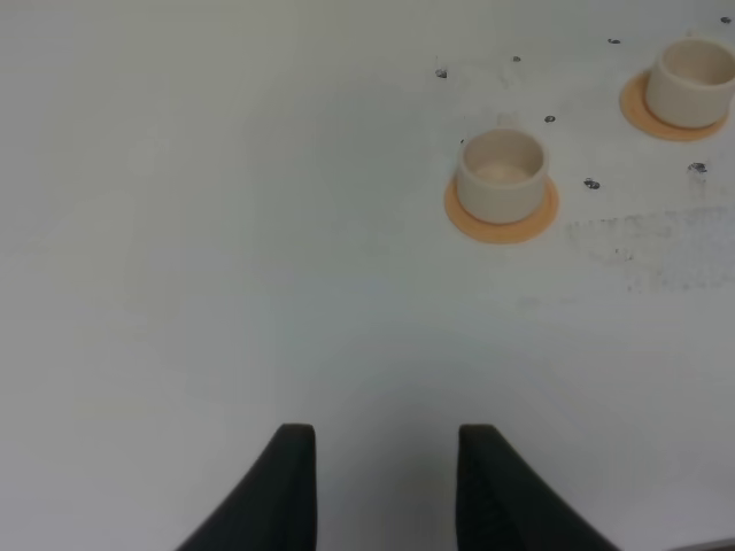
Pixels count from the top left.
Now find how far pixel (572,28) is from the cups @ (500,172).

18.7 centimeters

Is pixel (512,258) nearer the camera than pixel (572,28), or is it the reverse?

pixel (512,258)

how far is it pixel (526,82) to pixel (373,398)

28.5 centimeters

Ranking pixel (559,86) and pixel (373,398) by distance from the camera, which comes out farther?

pixel (559,86)

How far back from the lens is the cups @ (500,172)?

45.2 centimeters

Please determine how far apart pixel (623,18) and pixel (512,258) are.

26.3 centimeters

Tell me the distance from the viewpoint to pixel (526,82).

52.6 centimeters

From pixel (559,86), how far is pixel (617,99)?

4.2 centimeters

